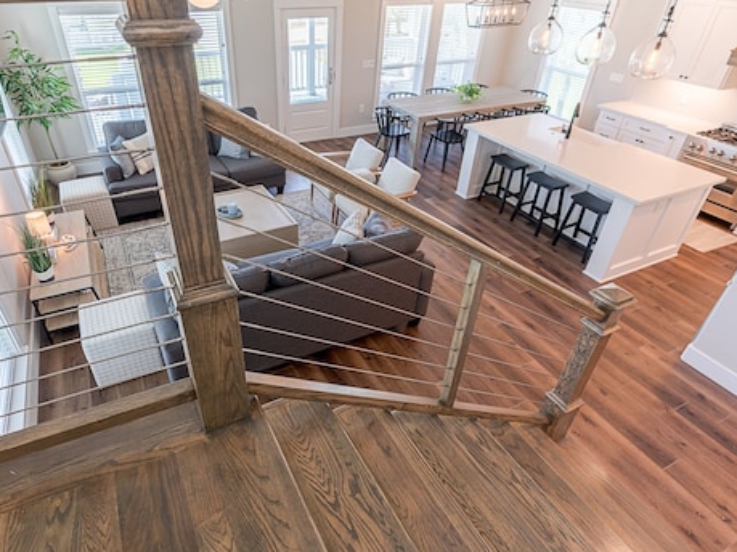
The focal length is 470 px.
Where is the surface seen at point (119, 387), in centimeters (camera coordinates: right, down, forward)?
(-179, 80, 323)

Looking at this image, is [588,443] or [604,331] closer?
[604,331]

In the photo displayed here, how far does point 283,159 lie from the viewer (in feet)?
3.38

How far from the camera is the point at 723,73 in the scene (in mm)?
5683

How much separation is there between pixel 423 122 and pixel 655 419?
4.10m

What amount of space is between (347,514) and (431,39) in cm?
769

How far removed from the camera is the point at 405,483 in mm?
1648

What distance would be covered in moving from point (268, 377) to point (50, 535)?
664mm

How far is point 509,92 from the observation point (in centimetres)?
724

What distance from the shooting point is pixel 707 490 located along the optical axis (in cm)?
294

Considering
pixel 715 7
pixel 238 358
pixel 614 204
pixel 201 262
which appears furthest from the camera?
pixel 715 7

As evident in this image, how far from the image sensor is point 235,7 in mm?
5890

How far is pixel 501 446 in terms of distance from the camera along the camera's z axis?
2.06 metres

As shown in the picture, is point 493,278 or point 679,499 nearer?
point 679,499

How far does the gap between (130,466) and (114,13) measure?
19.2 ft

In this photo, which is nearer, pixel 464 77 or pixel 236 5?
pixel 236 5

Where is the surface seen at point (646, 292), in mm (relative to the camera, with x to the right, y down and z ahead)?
(2519, 151, 4555)

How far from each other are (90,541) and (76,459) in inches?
9.0

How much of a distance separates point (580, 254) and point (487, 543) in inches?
162

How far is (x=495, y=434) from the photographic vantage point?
2.17 m

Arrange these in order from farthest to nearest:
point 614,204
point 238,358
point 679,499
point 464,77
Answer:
point 464,77, point 614,204, point 679,499, point 238,358

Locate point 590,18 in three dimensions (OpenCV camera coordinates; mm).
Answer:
(3219, -3793, 7166)

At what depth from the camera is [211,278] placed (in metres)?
1.10
